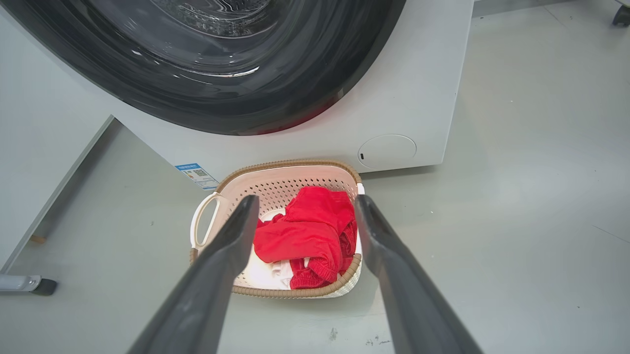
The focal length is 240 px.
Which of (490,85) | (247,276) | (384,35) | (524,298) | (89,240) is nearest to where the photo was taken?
(384,35)

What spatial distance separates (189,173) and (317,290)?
0.439 metres

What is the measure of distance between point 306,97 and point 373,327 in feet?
1.277

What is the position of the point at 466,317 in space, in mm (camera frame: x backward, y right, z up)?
(-377, 240, -191)

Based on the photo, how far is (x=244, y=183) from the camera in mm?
497

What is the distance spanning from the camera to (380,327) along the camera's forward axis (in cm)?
40.7

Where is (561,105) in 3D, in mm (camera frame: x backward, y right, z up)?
(-533, 567, 210)

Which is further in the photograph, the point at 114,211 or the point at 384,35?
the point at 114,211

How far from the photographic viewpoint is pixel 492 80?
0.638m

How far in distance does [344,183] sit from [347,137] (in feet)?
0.295

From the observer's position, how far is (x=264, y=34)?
0.325 m

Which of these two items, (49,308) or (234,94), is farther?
(49,308)

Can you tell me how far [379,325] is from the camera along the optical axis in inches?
16.12

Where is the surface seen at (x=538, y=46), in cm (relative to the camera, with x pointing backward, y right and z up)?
(-65.5, 63.5, 42.7)

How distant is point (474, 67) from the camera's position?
2.235 feet

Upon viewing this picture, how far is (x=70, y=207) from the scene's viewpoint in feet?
3.242

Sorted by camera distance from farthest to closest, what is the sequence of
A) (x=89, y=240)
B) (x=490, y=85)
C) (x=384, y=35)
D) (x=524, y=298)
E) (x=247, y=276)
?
(x=89, y=240), (x=490, y=85), (x=247, y=276), (x=524, y=298), (x=384, y=35)

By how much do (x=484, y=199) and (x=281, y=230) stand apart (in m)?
0.400

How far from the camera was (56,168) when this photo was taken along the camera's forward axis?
86.2cm

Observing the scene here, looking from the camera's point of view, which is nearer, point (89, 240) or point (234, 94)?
point (234, 94)

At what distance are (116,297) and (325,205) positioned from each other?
63.7cm

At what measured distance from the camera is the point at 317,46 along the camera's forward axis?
0.308 m

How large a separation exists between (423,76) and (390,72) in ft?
0.161
